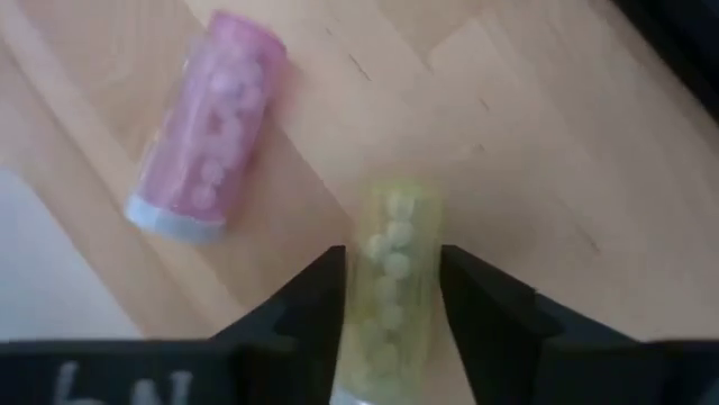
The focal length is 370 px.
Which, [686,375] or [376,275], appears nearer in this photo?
[686,375]

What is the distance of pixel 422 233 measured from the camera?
0.100 metres

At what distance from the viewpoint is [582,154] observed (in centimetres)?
9.8

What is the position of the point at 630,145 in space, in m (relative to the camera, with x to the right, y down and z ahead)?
(0.073, -0.015, 0.096)

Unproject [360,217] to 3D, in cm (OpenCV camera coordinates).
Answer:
(0.0, 0.4, 10.5)

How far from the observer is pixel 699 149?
0.094 meters

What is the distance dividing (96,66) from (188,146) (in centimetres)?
5.4

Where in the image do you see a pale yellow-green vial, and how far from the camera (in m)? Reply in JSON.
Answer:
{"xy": [391, 280], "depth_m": 0.098}

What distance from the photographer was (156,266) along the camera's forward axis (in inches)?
4.44

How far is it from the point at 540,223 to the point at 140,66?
0.127 m

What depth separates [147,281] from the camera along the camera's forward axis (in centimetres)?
11.3

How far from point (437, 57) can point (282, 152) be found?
51 millimetres

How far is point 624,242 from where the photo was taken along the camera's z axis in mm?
97

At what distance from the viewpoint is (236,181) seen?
0.100m

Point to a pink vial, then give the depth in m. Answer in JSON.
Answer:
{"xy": [208, 142], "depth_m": 0.091}

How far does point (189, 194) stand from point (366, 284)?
5.2 centimetres

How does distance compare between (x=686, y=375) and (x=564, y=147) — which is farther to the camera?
(x=564, y=147)

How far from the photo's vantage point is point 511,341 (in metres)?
0.065
